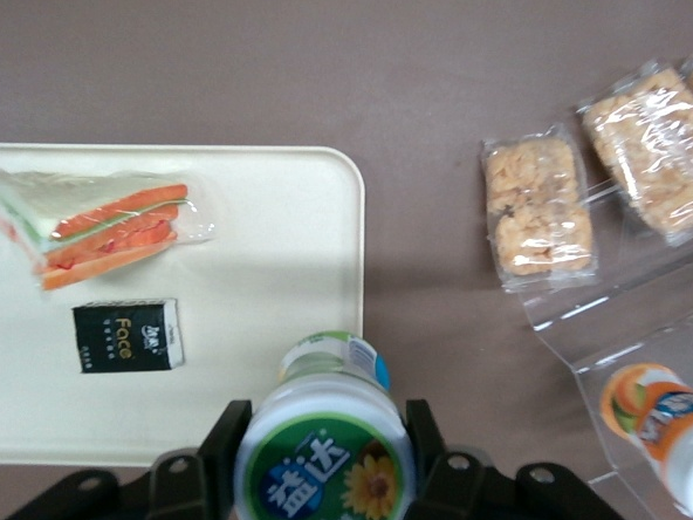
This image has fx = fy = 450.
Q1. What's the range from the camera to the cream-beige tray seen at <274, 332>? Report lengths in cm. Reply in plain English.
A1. From the viewpoint of this photo, the cream-beige tray seen at <274, 332> is 37.2 centimeters away.

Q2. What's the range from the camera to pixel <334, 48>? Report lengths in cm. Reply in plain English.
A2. From the viewpoint of this photo, pixel <334, 48> is 34.1 centimeters away.

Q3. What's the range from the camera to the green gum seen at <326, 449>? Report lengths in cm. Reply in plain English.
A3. From the viewpoint of this photo, the green gum seen at <326, 449> is 13.1 centimeters away.

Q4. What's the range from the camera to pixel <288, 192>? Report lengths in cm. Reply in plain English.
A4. From the viewpoint of this photo, pixel <288, 192> is 35.5 centimeters away.

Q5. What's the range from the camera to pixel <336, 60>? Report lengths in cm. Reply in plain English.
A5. From the viewpoint of this photo, pixel <336, 60> is 34.2 centimeters away.

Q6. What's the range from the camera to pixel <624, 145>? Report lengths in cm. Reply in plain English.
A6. From the viewpoint of this photo, pixel <624, 145> is 31.1 centimeters away.

